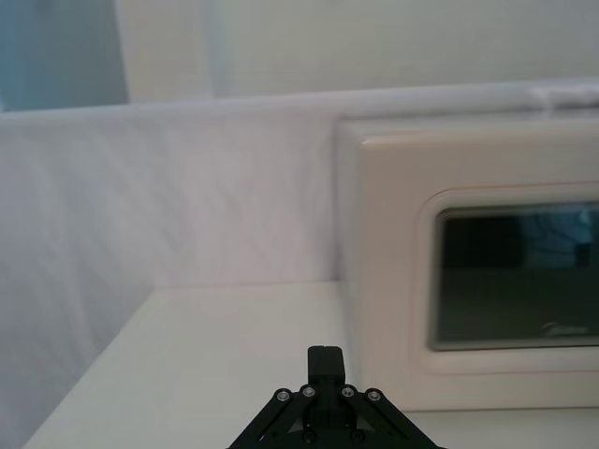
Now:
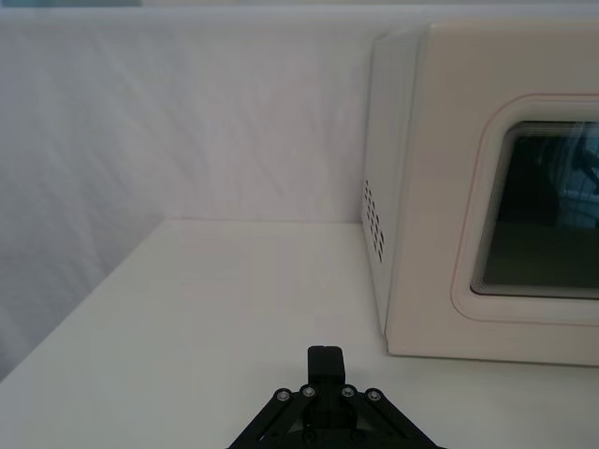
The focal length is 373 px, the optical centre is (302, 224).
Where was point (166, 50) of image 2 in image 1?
[151, 139]
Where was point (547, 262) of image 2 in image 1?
[489, 319]
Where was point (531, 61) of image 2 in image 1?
[445, 164]
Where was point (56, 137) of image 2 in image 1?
[51, 221]
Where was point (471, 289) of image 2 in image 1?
[428, 347]
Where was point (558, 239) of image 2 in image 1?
[495, 299]
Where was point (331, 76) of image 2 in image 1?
[301, 152]
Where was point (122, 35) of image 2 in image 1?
[112, 129]
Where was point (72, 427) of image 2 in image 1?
out of view
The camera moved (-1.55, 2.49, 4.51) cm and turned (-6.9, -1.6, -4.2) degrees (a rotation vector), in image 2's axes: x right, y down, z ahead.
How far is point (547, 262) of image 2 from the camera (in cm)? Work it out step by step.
Same point in image 1: (489, 319)
Lens distortion: small
With the camera's turn undone = (489, 319) rotated by (6.9, 1.6, 4.2) degrees = (491, 287)
Shift in x = 491 - 547 = -56 px
Pixels from centre = 491 - 302 = 189 px
Depth = (focal length · move right - pixels from centre · move ahead) / shift = (373 · (-1.55) - 189 · 4.51) / (-56) = (-578.15 - 852.39) / (-56) = -1430.54 / (-56) = 25.5 cm
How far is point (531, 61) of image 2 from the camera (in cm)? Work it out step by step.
Same point in image 1: (445, 164)
Lens distortion: small
With the camera's turn undone = (445, 164) rotated by (6.9, 1.6, 4.2) degrees = (467, 127)
Shift in y = 127 - 61 = 66 px
Pixels from centre = 127 - 224 = -97 px
Depth = (focal length · move down - pixels from centre · move ahead) / shift = (373 · 2.49 - (-97) · 4.51) / 66 = (928.77 - (-437.47)) / 66 = 1366.24 / 66 = 20.7 cm
